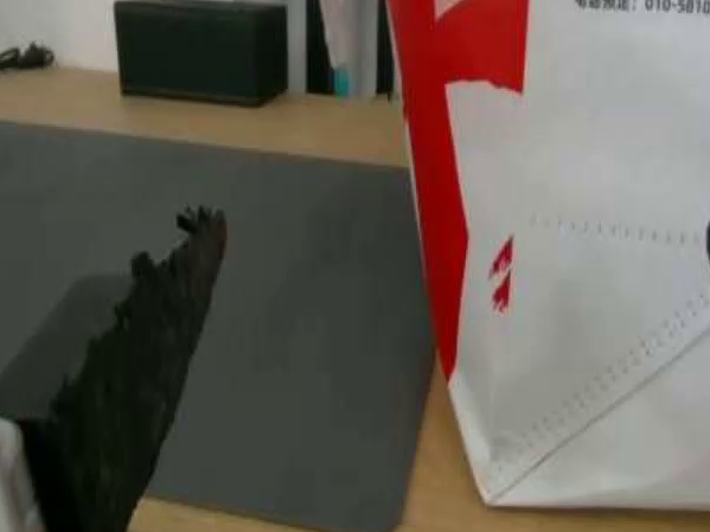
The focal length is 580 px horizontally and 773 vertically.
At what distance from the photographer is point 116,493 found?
8.9 centimetres

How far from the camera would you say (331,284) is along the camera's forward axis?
1.332ft

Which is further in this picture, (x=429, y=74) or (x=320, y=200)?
(x=320, y=200)

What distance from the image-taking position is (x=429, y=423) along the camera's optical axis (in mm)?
295

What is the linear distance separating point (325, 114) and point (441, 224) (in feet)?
1.785

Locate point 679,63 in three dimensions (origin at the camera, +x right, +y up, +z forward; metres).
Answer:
(0.113, 0.053, 0.187)

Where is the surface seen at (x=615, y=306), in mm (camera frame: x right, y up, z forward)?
(101, -12, 213)

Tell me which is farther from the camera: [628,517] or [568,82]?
[628,517]

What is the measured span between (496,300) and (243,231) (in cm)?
29.2

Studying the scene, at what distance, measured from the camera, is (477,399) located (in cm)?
25.0

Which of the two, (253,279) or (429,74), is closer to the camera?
(429,74)

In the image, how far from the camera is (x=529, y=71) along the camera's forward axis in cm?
20.2

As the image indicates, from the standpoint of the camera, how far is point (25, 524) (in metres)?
0.072

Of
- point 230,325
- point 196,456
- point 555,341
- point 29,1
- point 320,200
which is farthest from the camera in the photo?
point 29,1

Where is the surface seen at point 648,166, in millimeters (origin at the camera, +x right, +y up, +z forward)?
(106, 27, 197)

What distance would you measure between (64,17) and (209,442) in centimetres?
87.3

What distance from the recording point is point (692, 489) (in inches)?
9.06

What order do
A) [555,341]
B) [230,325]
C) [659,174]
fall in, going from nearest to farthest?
1. [659,174]
2. [555,341]
3. [230,325]

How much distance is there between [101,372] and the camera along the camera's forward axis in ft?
0.279

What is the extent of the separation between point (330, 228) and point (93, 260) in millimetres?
175

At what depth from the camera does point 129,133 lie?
0.697 metres

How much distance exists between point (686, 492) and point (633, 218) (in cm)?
9.6

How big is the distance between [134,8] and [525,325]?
72.9 centimetres
